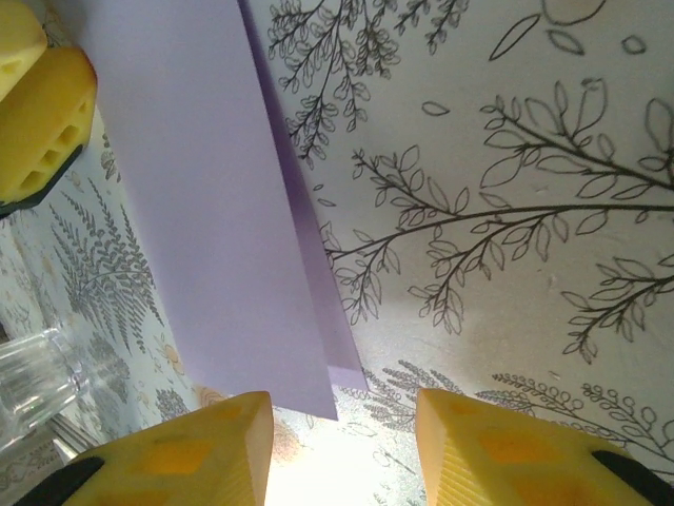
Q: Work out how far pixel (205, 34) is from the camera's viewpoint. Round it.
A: 4 inches
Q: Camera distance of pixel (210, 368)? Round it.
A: 7 inches
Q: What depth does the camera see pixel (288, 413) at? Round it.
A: 6 inches
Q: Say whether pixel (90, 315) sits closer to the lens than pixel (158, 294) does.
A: no
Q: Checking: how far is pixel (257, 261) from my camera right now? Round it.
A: 5 inches
